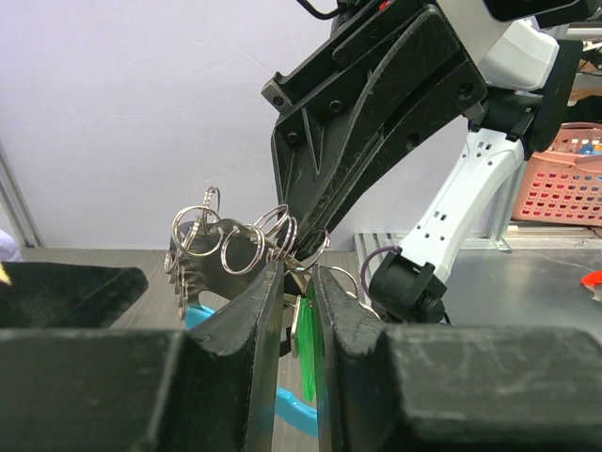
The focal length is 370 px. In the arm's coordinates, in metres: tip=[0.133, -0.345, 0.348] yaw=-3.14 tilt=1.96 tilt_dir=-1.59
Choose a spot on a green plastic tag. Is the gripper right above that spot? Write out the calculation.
Green plastic tag: pixel (304, 310)
Where the gripper would land: (297, 302)
Gap right in the picture ≈ 0.003 m
Gap up in the picture ≈ -0.003 m
Picture right, in the arm's axes = (cos(yaw), sin(yaw)) = (cos(-3.14), sin(-3.14)) = (-1.000, -0.002)
Picture up, in the arm's axes = (-sin(yaw), cos(yaw)) = (0.002, -1.000)
Move = gap right × picture right + gap up × picture up = 0.003 × (-1.000, -0.002) + (-0.003) × (0.002, -1.000) = (-0.003, 0.003) m
New position = tip + move = (0.133, -0.345) + (-0.003, 0.003) = (0.130, -0.342) m
Distance to move = √((-0.003)² + 0.003²) = 0.004 m
Lined up (within 0.02 m)? 0.004 < 0.02, so yes
